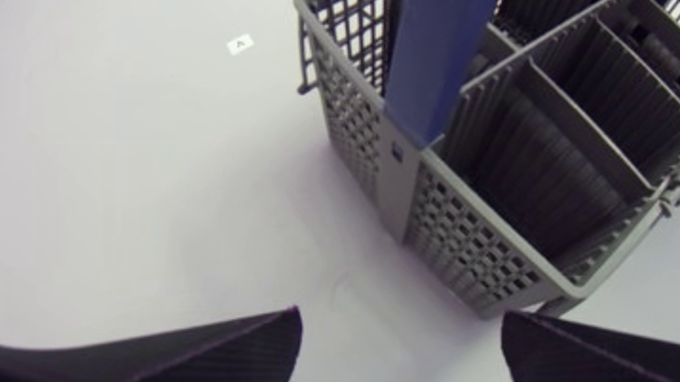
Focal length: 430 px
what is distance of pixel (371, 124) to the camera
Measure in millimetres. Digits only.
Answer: 161
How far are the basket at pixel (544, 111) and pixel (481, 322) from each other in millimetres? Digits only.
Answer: 121
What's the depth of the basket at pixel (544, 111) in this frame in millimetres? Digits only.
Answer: 157
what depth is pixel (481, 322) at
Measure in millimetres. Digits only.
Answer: 217
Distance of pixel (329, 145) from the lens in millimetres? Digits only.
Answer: 264
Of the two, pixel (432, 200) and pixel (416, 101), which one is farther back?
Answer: pixel (432, 200)
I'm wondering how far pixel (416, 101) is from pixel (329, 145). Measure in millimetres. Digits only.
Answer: 152
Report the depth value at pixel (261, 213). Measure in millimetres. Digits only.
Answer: 251
